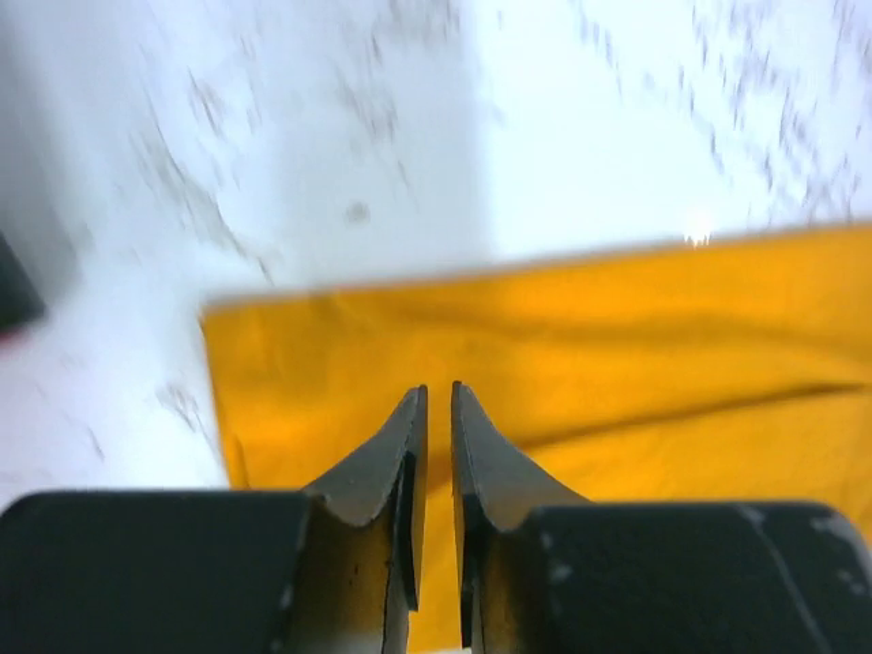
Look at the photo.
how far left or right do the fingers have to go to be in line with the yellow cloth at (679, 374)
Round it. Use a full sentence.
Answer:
Measured left/right from the fingertips, the yellow cloth at (679, 374) sits 12 centimeters to the right.
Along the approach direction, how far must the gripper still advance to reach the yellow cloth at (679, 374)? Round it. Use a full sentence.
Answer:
In the pointing direction, the distance still to close between the jaws and the yellow cloth at (679, 374) is 7 centimeters.
